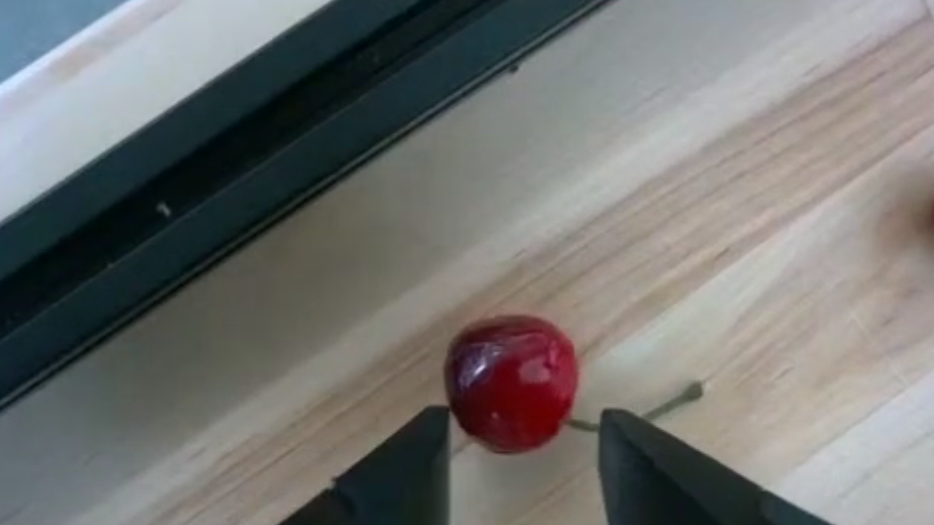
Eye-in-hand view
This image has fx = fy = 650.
At what distance from the camera does the red cherry near (509, 362) appear? -> 0.104 meters
Confirm or deny: the red cherry near (509, 362) is wider than 0.01 meters. -> yes
